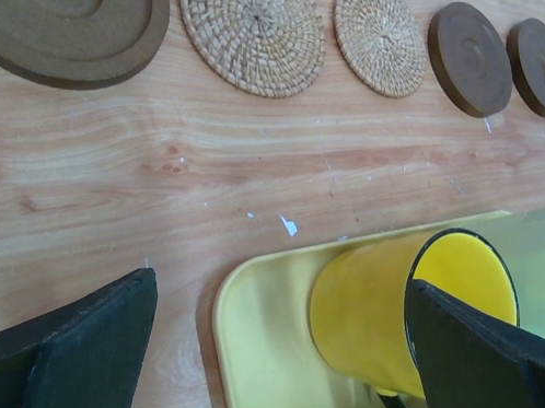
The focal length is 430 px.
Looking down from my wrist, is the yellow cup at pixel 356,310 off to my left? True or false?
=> False
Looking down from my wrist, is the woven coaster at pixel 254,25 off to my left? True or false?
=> True
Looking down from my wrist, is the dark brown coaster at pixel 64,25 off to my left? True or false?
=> True
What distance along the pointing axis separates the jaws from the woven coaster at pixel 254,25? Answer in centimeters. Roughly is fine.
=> I'd say 20 cm.
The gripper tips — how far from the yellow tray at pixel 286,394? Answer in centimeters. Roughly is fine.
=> The fingertips are 12 cm from the yellow tray at pixel 286,394.
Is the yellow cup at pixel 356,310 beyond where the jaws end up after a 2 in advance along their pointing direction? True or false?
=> False
